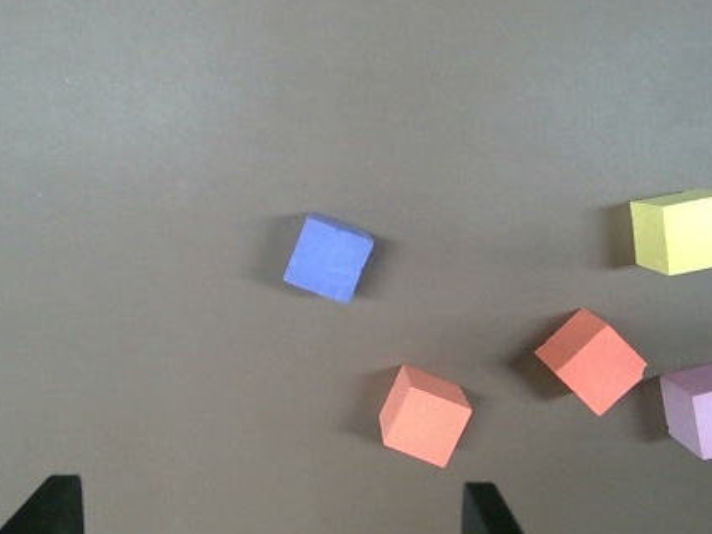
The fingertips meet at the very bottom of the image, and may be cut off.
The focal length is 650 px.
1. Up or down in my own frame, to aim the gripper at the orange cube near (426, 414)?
down
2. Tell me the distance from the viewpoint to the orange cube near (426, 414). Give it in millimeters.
around 565 mm
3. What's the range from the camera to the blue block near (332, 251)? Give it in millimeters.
around 543 mm
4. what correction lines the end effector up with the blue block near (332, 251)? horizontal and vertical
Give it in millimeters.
25 mm to the right, 45 mm up
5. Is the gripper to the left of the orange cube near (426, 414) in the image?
yes
